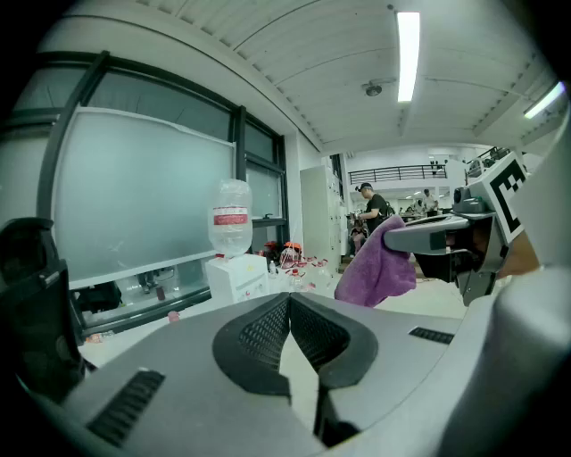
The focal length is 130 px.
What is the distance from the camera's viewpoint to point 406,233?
0.122m

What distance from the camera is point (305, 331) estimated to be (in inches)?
3.22

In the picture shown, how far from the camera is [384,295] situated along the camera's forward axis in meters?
0.149

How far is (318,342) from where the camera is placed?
0.070 meters

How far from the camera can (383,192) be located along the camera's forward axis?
5.563 meters

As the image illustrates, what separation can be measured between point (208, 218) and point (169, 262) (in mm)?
624

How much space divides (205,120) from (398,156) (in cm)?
766.9

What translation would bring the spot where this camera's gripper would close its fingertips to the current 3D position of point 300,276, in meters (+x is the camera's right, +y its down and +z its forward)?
(0.139, 0.479, 1.317)

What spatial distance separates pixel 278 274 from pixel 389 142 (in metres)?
3.285

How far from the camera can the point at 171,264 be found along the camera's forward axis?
0.881 m

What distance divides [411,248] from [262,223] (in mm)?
1683

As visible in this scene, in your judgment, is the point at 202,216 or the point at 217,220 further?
the point at 202,216

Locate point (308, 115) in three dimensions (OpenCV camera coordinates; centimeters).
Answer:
(37.5, -197.3, 194.1)

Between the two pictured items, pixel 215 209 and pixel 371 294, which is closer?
pixel 371 294

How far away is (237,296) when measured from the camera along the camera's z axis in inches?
26.93

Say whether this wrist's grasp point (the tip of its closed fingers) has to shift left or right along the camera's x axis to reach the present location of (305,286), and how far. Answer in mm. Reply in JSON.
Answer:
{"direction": "right", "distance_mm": 204}

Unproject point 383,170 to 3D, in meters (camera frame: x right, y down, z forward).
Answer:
(4.676, -2.775, 5.434)

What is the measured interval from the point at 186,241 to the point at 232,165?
944mm

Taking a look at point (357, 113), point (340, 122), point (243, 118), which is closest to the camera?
point (243, 118)

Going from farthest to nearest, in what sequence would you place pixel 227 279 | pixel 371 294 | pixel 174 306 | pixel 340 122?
pixel 340 122 > pixel 174 306 > pixel 227 279 > pixel 371 294

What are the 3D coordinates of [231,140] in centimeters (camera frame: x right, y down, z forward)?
(-66.4, -105.2, 138.5)

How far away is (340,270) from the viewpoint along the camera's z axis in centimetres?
213.9

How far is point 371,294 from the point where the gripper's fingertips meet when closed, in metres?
0.127

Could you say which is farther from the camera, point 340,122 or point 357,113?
point 340,122

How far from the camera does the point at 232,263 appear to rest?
0.713 m

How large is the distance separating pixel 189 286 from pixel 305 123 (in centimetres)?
298.2

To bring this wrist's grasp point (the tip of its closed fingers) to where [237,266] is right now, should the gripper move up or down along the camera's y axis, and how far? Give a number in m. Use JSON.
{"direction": "down", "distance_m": 0.154}
